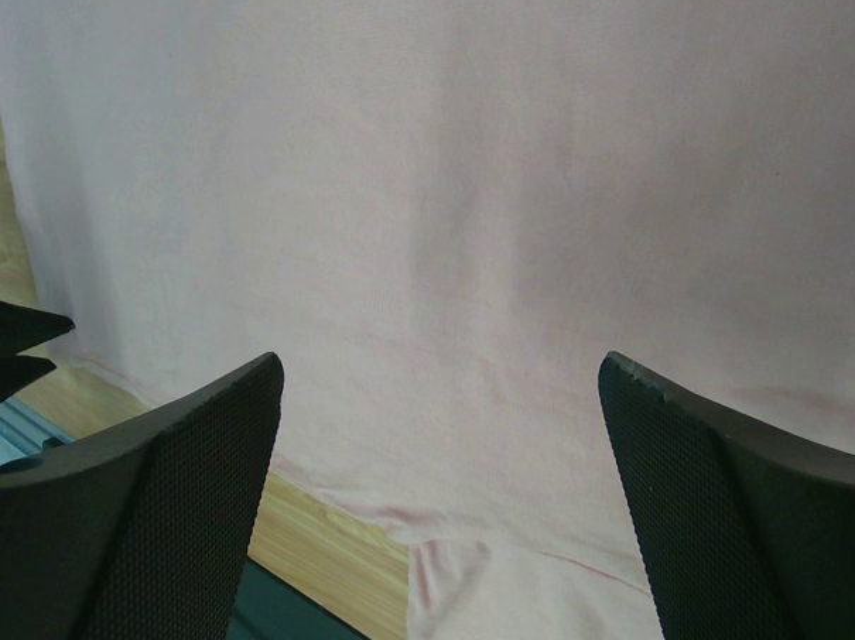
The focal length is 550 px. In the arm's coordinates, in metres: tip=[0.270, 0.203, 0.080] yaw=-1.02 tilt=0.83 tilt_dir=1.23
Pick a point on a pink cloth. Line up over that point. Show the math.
Pink cloth: at (444, 181)
Going straight down, the gripper lands at: (545, 317)
Error right in the picture ≈ -0.043 m
Error up in the picture ≈ 0.048 m
Picture right, in the arm's axes = (cos(yaw), sin(yaw)) = (cos(-1.02), sin(-1.02)) = (0.523, -0.852)
Picture up, in the arm's axes = (-sin(yaw), cos(yaw)) = (0.852, 0.523)
Move = error right * picture right + error up * picture up = -0.043 * (0.523, -0.852) + 0.048 * (0.852, 0.523) = (0.018, 0.062) m
Target = tip + move = (0.270, 0.203) + (0.018, 0.062) = (0.288, 0.265) m
Distance to move = sqrt(0.018^2 + 0.062^2) = 0.065 m
Lined up before moving (within 0.02 m)? 0.065 >= 0.02, so no
